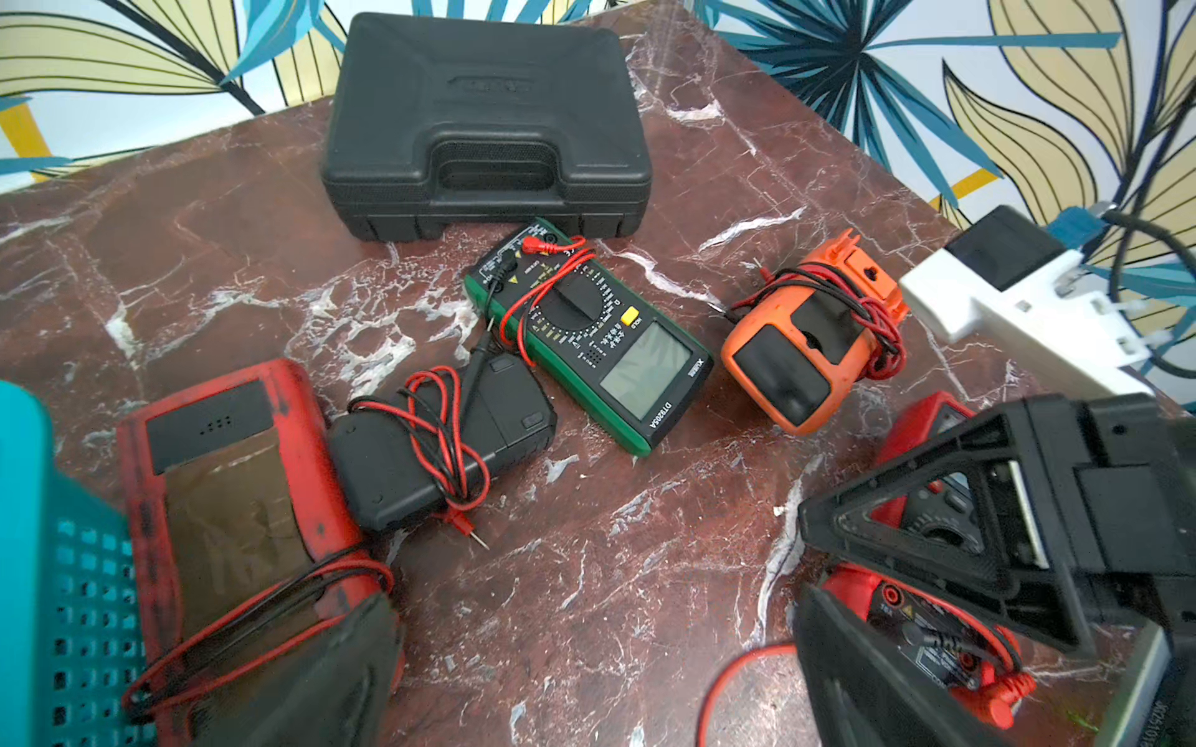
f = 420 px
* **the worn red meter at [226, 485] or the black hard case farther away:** the black hard case
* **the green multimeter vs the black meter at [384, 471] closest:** the black meter
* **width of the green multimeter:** 81 mm
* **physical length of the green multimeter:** 166 mm
